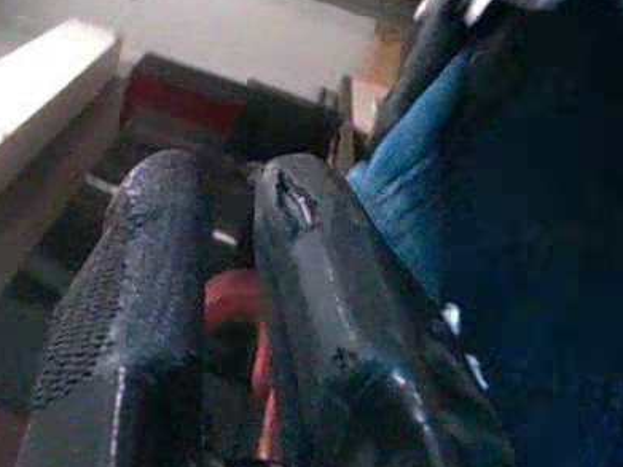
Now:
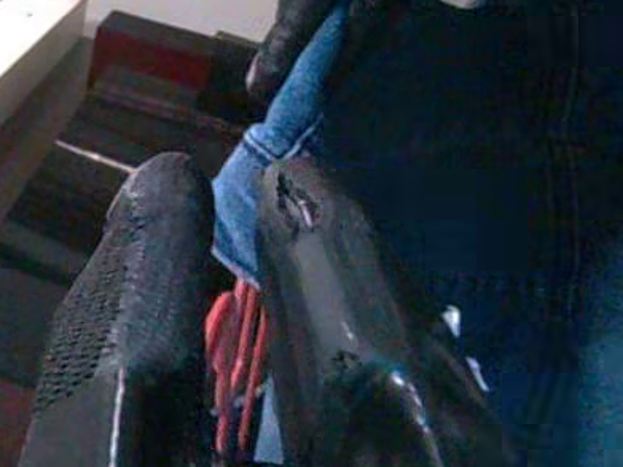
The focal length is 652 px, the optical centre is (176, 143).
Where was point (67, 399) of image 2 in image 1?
on the gripper
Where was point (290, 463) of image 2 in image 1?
on the gripper
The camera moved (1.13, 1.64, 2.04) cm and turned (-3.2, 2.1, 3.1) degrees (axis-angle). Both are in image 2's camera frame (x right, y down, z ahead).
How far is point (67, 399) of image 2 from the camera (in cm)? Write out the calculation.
In image 1: it moves with the camera, so can't triangulate
Estimated depth ≈ 5.9 cm
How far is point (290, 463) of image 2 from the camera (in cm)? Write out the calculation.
In image 1: it moves with the camera, so can't triangulate
Estimated depth ≈ 6.4 cm
